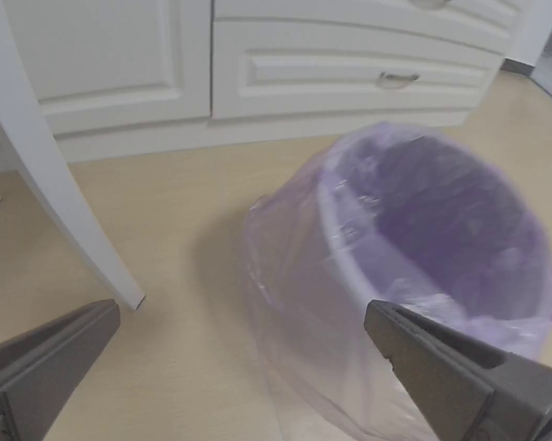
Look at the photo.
What's the 3D distance the point at (337, 223) to the point at (285, 70), in m?
0.354 metres
What's the 3D distance the point at (91, 97) to the point at (105, 181), in m?
0.160 metres
What's the 3D distance the point at (197, 35) to the point at (192, 244), in m?
0.320 metres
Is it more than 0.22 metres from the camera to the point at (91, 97)? Answer yes or no.
yes
the depth at the point at (105, 181), in m?
0.443 metres
Distance of the point at (197, 35) from the lens, in m?
0.330 metres
which is nearer, the point at (192, 244) or the point at (337, 223)
the point at (337, 223)
